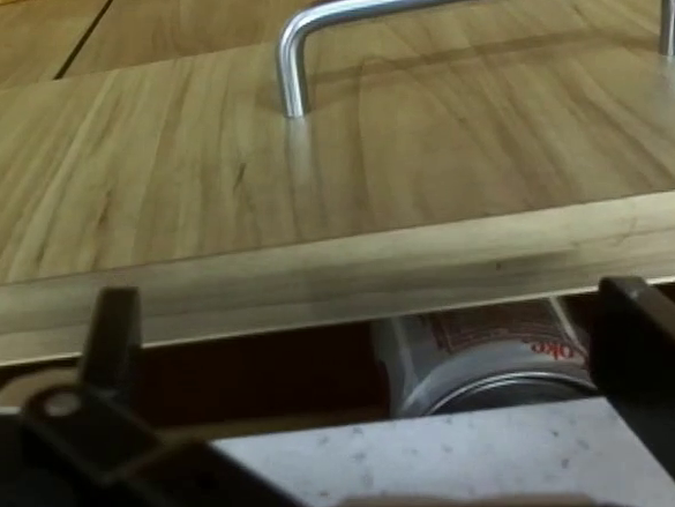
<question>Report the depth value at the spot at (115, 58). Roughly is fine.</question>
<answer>It's roughly 59 centimetres from the lens.</answer>
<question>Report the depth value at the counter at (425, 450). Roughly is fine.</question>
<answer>It's roughly 18 centimetres from the lens.</answer>
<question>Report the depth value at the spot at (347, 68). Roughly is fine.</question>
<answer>It's roughly 27 centimetres from the lens.</answer>
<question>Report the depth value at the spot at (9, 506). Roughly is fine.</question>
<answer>It's roughly 11 centimetres from the lens.</answer>
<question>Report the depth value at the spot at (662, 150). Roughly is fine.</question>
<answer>It's roughly 20 centimetres from the lens.</answer>
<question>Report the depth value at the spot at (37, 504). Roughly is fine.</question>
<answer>It's roughly 11 centimetres from the lens.</answer>
